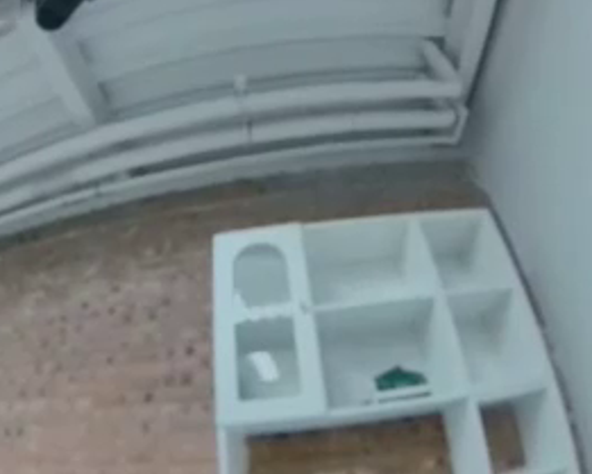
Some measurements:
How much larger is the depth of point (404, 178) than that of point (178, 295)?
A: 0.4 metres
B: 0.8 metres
A
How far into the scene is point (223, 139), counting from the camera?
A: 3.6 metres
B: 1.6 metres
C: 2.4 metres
B
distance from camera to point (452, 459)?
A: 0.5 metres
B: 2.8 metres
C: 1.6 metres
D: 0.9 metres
D
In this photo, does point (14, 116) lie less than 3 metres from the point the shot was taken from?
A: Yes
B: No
A
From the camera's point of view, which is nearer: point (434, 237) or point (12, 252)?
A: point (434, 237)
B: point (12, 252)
A
